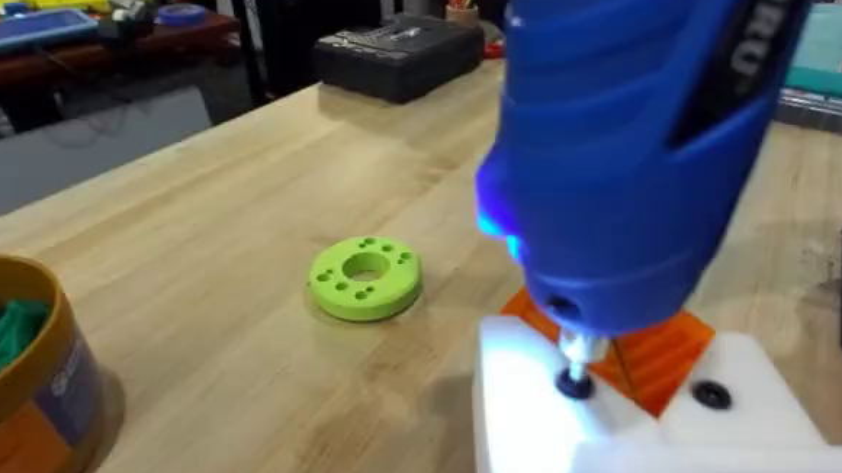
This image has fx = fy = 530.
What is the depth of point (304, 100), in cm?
74.0
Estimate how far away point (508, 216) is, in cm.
11.9
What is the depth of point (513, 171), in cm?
11.1
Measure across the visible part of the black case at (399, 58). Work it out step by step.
Actual size ≈ 25.8 cm
Edge pixels: (325, 80), (483, 35)
Apparent size = √((483 − 325)² + (80 − 35)²) = 164 px
